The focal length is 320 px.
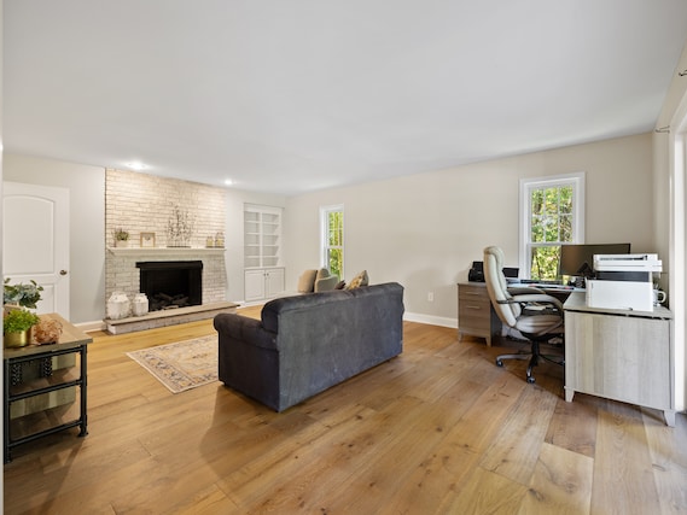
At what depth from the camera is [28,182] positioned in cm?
424

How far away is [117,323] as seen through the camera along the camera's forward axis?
4.53m

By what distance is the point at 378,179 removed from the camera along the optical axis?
553cm

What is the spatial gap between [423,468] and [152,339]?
12.6 ft

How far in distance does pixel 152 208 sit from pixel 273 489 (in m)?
4.98

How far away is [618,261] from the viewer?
89.6 inches

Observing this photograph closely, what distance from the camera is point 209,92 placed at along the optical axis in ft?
8.44

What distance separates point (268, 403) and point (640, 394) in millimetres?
2564

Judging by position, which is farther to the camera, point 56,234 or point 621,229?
point 56,234

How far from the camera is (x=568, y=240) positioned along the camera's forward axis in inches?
149

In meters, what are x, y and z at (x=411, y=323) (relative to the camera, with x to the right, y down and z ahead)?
(1.06, 1.04, 5.04)

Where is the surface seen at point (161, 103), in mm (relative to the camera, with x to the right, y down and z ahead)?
(-1525, -1297, 2764)

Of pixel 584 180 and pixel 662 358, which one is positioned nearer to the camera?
pixel 662 358

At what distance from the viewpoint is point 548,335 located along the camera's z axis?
9.42 feet

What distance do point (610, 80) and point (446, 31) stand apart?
1445 millimetres

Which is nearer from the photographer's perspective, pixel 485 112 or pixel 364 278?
pixel 485 112

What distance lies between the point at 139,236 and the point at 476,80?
5.13 meters

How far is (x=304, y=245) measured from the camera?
692cm

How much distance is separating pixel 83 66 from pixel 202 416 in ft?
8.29

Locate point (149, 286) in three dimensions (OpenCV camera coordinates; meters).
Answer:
(-3.15, 0.47, 5.36)

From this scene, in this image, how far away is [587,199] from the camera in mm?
3605

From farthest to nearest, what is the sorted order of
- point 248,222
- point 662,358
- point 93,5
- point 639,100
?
point 248,222
point 639,100
point 662,358
point 93,5

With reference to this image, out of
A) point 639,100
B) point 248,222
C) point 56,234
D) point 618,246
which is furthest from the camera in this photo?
point 248,222
